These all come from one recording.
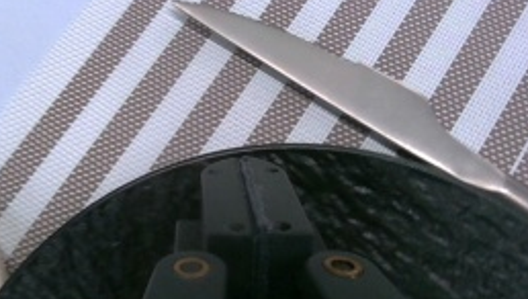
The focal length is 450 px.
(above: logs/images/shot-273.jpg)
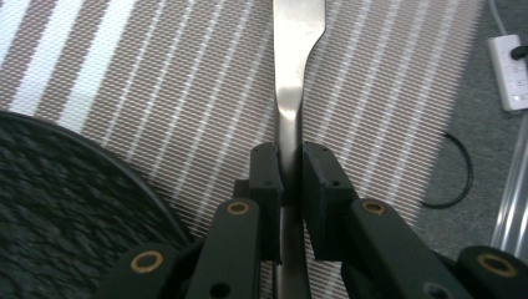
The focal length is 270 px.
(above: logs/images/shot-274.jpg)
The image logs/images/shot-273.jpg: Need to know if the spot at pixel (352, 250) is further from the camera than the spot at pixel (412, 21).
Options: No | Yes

No

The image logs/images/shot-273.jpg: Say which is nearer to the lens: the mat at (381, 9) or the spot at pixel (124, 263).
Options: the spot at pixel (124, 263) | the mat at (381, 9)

the spot at pixel (124, 263)

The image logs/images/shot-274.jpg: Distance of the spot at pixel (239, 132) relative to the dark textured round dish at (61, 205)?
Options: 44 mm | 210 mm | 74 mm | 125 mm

74 mm

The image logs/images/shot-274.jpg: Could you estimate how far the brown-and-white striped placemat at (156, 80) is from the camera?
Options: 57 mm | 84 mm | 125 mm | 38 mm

125 mm

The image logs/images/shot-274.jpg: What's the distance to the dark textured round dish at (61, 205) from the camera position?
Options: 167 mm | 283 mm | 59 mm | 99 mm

99 mm

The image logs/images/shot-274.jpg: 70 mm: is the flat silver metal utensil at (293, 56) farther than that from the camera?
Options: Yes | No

Yes

